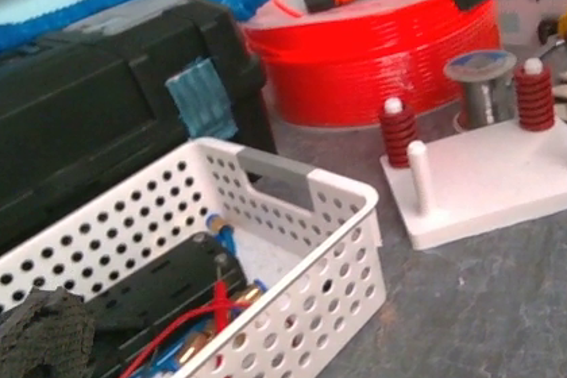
the spool @ (x=482, y=91) sideways distance from gripper = Right 0.128 m
range to the spool @ (x=482, y=91) = 0.487 m
